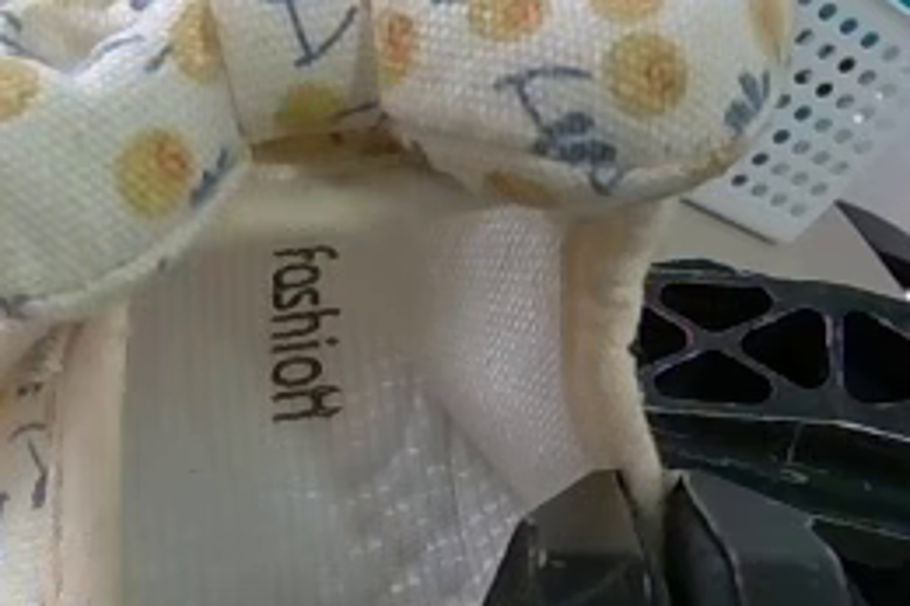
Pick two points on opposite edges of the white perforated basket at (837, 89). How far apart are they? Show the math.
Real size ≈ 11.8 cm
Edge pixels: (752, 230), (890, 2)
Size in the image = √((890 − 752)² + (230 − 2)²) = 267 px
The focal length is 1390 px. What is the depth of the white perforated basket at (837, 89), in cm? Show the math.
Depth = focal length × real size / size in the image = 1390 × 11.8 / 267 = 61.4 cm
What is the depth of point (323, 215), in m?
0.097
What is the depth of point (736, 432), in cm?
12.3
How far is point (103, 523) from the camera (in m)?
0.117
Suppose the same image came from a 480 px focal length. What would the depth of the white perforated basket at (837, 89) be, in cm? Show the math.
Depth = focal length × real size / size in the image = 480 × 11.8 / 267 = 21.2 cm
